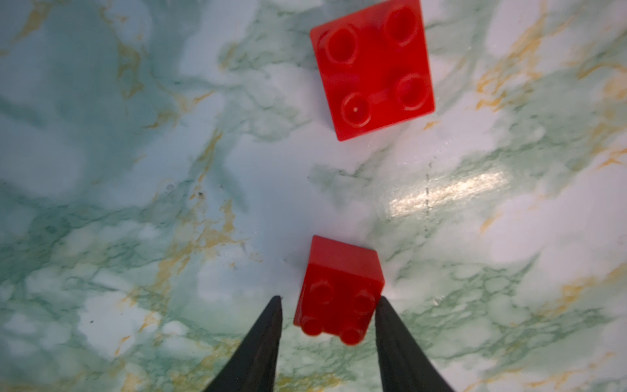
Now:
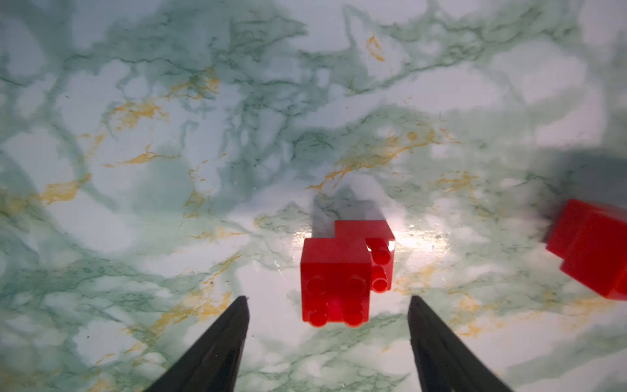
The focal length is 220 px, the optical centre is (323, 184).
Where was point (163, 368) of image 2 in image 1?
[191, 343]
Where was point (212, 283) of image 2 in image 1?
[201, 195]
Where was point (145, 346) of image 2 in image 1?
[158, 316]
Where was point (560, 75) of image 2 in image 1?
out of view
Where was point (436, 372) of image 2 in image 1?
on the gripper
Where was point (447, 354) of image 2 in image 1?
on the gripper
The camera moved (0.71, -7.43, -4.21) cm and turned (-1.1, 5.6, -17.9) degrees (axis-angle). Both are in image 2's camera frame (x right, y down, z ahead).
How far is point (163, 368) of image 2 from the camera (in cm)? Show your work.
Same point in image 1: (191, 343)
Lens distortion: small, but non-square pixels can throw off triangulation
Depth ≈ 15.9 cm
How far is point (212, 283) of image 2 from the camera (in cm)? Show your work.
Same point in image 1: (201, 195)
Lens distortion: small
Without the rotation = (201, 195) rotated by (1.1, -5.6, 17.9) degrees = (175, 147)
Disparity in y = 147 - 283 = -136 px
Pixels from centre = 147 - 184 = -37 px
Depth = (focal length × move down - pixels from centre × move ahead) / disparity = (220 × (-7.43) - (-37) × (-4.21)) / (-136) = (-1634.6 - 155.77) / (-136) = -1790.37 / (-136) = 13.2 cm
